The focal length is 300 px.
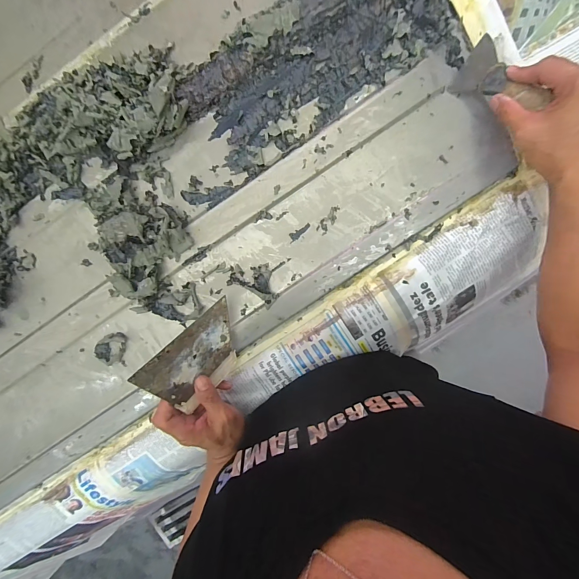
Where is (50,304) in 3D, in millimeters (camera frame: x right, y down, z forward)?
(-343, 22, 427)

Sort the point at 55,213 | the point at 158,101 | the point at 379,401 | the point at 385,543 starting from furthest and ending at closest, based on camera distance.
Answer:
the point at 55,213
the point at 158,101
the point at 379,401
the point at 385,543

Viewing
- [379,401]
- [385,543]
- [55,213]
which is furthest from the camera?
[55,213]

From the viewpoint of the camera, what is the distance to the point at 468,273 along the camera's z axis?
1.335 ft

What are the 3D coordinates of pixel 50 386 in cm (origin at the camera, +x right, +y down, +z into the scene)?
(-35.7, 14.5, 44.5)

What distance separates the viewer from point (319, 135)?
0.39 metres

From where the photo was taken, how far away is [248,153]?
15.59 inches

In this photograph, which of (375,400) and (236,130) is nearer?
(375,400)

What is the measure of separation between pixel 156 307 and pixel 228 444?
20.6cm

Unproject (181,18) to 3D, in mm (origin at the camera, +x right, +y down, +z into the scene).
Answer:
(-143, -358, 393)

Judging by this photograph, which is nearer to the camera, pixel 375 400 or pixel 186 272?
pixel 375 400

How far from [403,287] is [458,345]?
1.65 metres

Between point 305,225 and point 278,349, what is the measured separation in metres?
0.18

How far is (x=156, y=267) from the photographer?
1.326ft

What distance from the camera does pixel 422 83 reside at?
1.248ft

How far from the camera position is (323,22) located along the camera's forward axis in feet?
1.24

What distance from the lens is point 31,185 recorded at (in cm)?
41.5

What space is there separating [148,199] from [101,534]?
0.74 m

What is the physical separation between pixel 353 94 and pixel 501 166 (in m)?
0.22

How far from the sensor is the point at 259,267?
0.41 meters

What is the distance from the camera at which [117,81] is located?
379mm

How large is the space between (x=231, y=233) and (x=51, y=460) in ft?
1.49

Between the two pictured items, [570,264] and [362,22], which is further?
[362,22]
